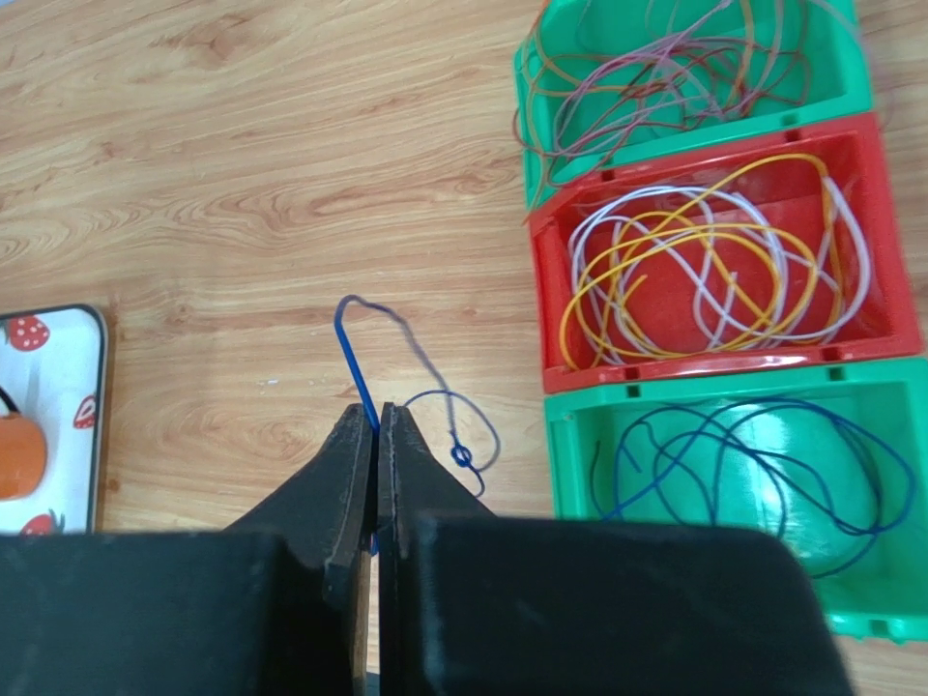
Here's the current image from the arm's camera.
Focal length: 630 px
From where the picture was taken, the green tray at (602, 30) is about 15.4 inches away.
To grasp the red tray at (882, 334), the gripper must open about 4.7 inches.
Measured from the camera, the red tray at (882, 334) is 11.5 inches away.
